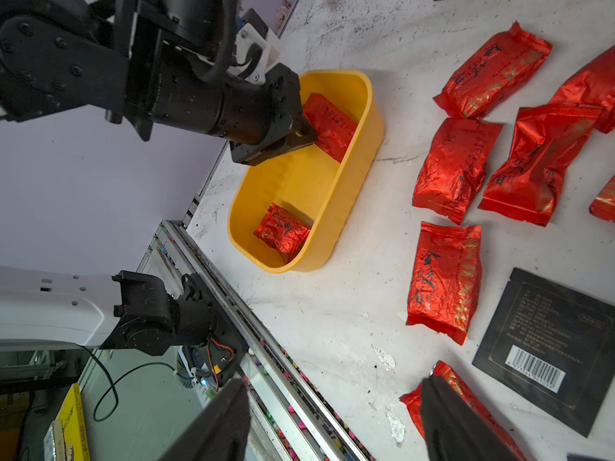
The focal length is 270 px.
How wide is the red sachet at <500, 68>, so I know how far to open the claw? 5.7 cm
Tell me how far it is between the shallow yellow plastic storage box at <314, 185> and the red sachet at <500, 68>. 24.6 cm
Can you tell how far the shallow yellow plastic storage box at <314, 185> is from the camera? 39.5 cm
